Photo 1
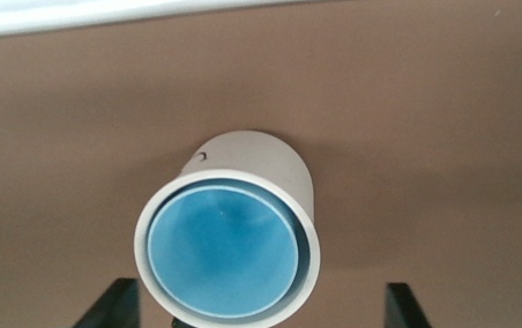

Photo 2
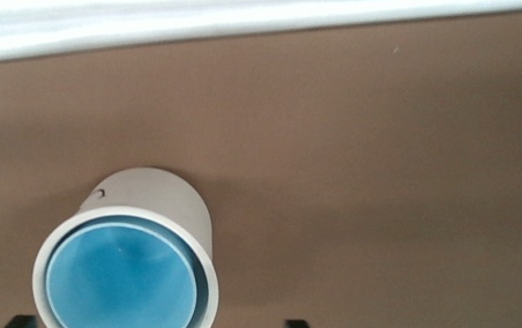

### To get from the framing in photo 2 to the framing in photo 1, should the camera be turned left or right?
left

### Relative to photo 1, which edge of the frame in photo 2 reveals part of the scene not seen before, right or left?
right

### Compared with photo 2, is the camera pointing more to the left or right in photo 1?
left

